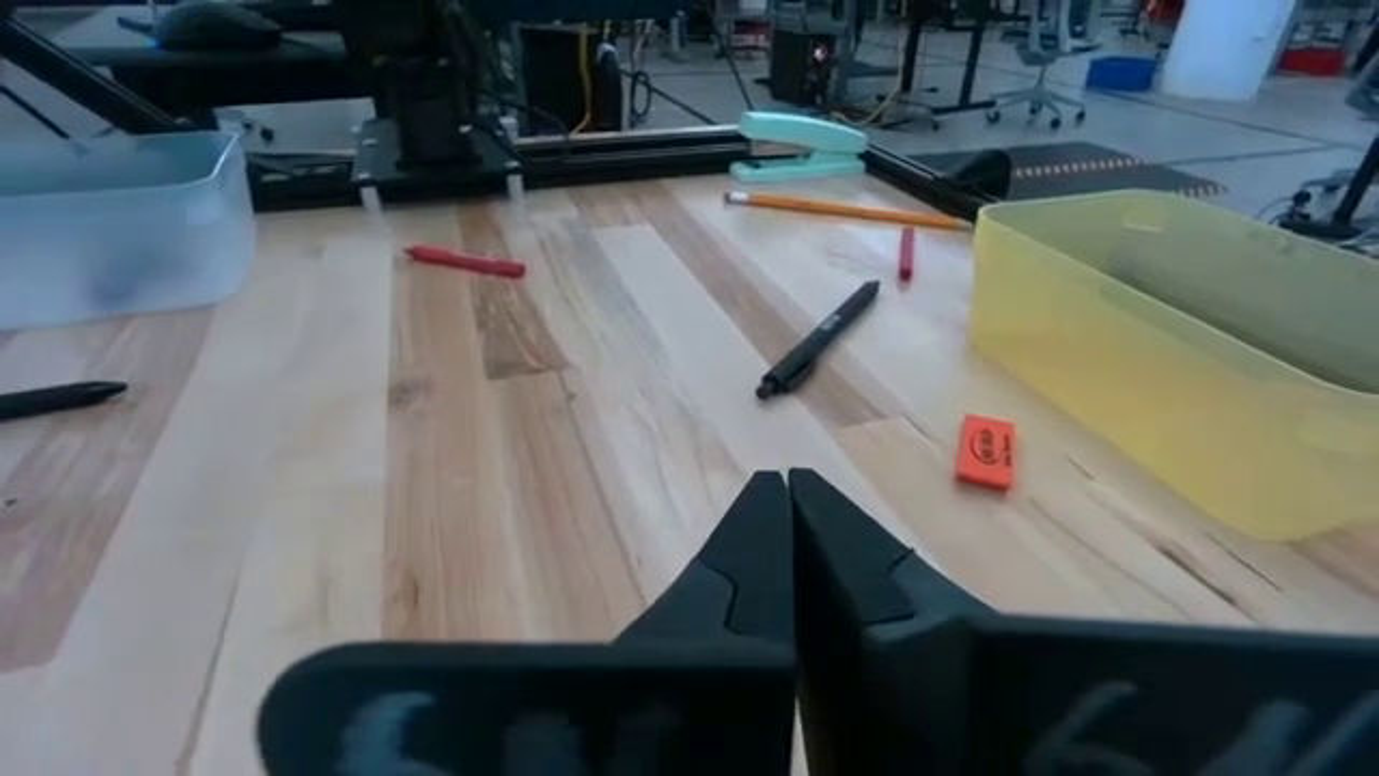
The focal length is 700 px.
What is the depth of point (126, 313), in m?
0.374
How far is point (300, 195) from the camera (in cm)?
51.7
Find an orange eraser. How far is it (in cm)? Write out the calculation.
Position in the image: (985, 449)
Edges: (957, 448), (1017, 456)
Size in pixels = sqrt((1017 - 957)^2 + (456 - 448)^2) = 61 px
Real size: about 2.4 cm
Depth = focal length * real size / size in pixels = 700 * 2.4 / 61 = 27.5 cm
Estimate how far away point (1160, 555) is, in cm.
24.2
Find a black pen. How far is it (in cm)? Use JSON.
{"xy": [819, 341], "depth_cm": 35.4}
